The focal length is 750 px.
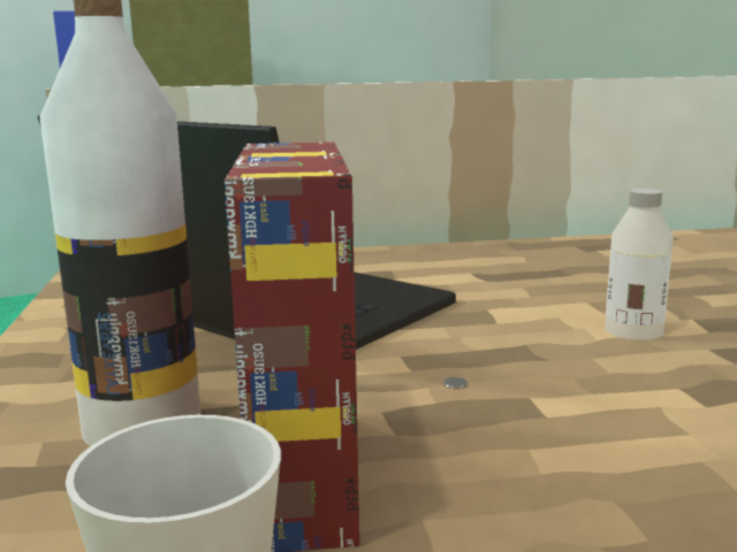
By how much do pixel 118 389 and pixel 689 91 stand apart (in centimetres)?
103.5

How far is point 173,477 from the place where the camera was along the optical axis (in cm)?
36.8

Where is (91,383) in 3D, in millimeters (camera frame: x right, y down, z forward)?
(-193, 75, 522)

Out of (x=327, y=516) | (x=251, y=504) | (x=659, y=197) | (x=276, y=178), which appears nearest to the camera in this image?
(x=251, y=504)

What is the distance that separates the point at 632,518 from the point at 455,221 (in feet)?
2.562

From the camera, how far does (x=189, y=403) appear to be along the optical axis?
1.812 ft

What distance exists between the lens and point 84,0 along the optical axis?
0.477 meters

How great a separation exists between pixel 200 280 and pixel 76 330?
0.739 feet

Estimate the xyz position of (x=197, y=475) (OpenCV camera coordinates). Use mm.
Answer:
(-84, 99, 370)

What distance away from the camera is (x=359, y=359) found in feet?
2.274

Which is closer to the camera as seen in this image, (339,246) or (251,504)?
(251,504)

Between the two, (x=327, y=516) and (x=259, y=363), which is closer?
(x=259, y=363)

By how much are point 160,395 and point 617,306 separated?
0.445 m

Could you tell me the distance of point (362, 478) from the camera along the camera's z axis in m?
0.493

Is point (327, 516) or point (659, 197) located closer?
point (327, 516)

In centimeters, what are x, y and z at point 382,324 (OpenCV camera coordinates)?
(1.4, 4.9, 74.8)

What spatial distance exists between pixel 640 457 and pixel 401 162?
71.8 cm

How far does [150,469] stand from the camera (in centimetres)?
36.2

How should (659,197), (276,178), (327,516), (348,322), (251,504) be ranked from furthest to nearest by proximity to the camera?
1. (659,197)
2. (327,516)
3. (348,322)
4. (276,178)
5. (251,504)

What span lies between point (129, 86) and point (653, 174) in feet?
3.182

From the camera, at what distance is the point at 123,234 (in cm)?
49.1

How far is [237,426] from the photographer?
36.1 cm

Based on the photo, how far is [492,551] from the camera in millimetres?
418
